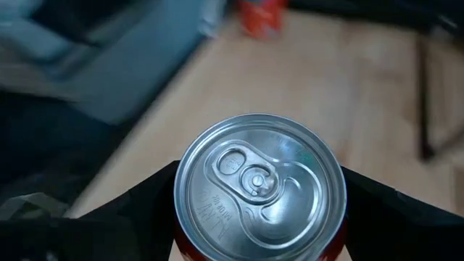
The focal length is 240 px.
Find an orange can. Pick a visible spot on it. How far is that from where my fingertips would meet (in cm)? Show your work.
Where the fingertips would meet: pixel (259, 170), depth ≈ 10.9 cm
Orange can: pixel (262, 11), depth ≈ 31.6 cm
Forward = object depth − fingertip depth = 31.6 − 10.9 = 20.7 cm
Right of the fingertips ≈ 2.4 cm
Down from the fingertips ≈ -17.9 cm
Total distance = √(forward² + right² + down²) = √(20.7² + 2.4² + (-17.9)²) = 27.5 cm
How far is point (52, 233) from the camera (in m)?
0.035
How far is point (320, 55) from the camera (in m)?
0.333
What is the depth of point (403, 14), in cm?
34.0
